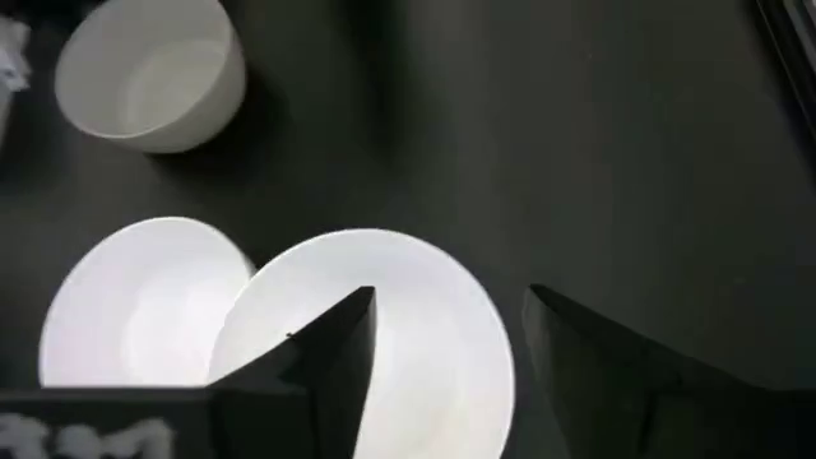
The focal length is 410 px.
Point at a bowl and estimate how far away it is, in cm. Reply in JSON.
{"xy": [151, 72], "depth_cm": 41.6}
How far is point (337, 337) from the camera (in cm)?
7.4
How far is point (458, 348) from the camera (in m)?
0.23
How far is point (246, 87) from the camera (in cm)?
42.4
